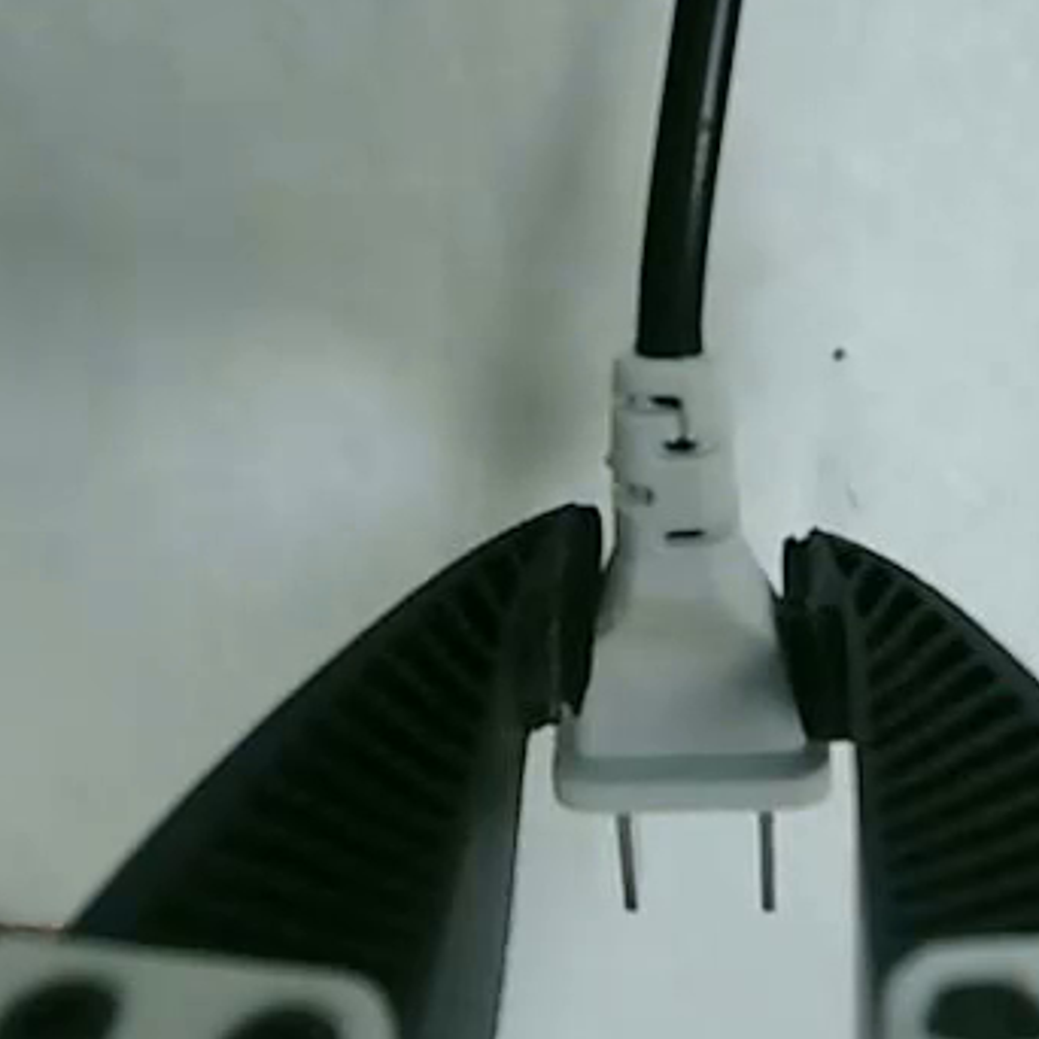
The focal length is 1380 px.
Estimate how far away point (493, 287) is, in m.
0.14
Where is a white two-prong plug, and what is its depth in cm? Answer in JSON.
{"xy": [691, 721], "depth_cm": 12.1}
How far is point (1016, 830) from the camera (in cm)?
9.1
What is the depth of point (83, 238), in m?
0.14
